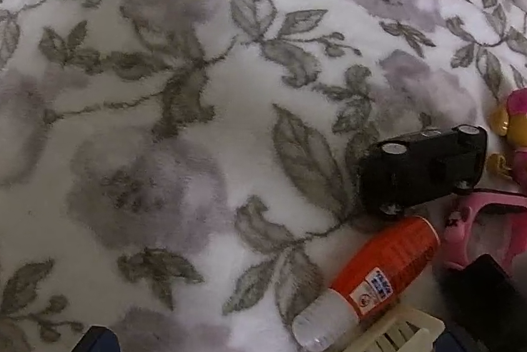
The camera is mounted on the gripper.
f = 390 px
Suppose a half-photo thumbnail must exclude the orange glue tube. Which half, right or left, should it show? left
To drag the orange glue tube away from the centre of the photo, which way should it be pulled, right or left? right
